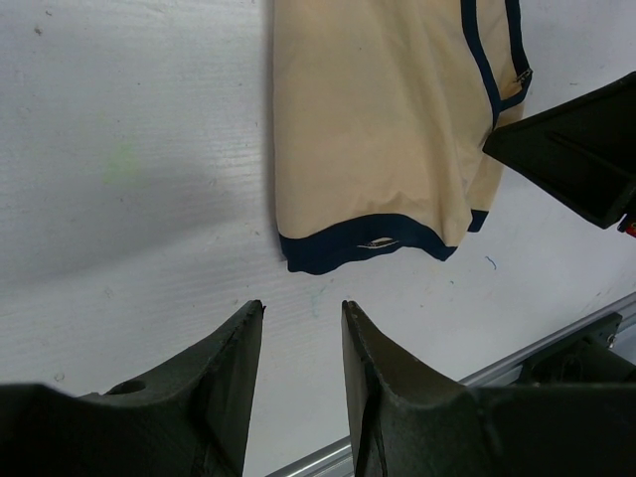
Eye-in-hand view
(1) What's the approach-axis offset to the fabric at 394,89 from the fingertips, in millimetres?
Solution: ~106 mm
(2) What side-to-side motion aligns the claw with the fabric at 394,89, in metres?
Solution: 0.044 m to the right
